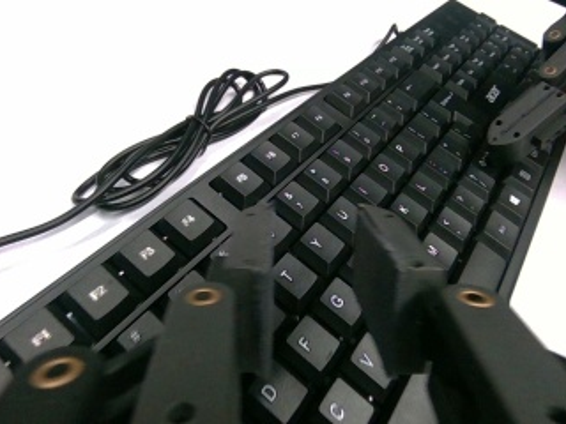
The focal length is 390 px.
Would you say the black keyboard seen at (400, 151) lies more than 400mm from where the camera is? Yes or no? no
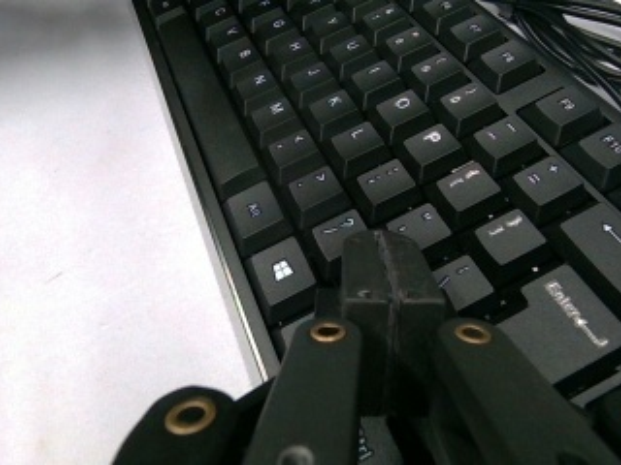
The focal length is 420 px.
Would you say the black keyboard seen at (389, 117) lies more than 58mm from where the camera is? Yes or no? yes
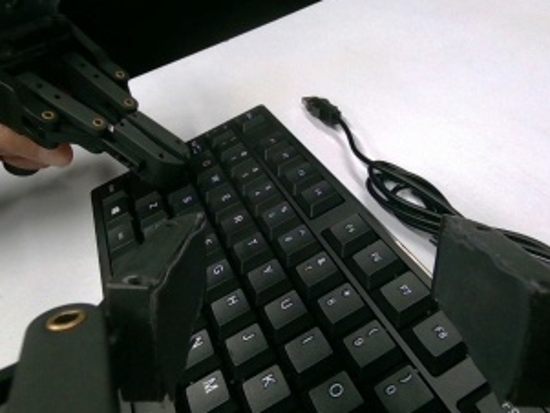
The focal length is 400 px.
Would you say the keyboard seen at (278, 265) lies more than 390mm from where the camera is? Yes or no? no
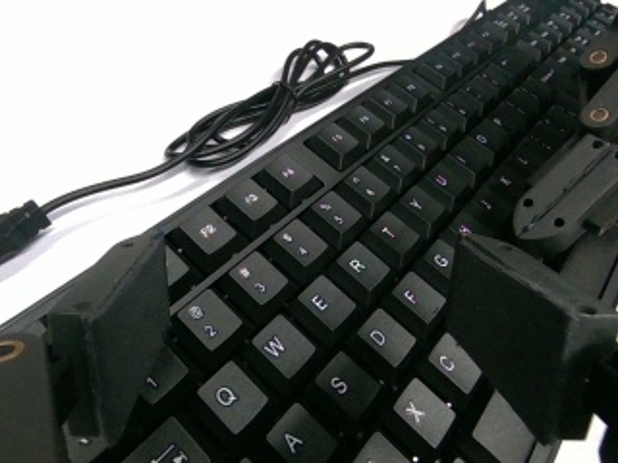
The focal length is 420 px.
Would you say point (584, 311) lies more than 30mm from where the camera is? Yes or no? yes
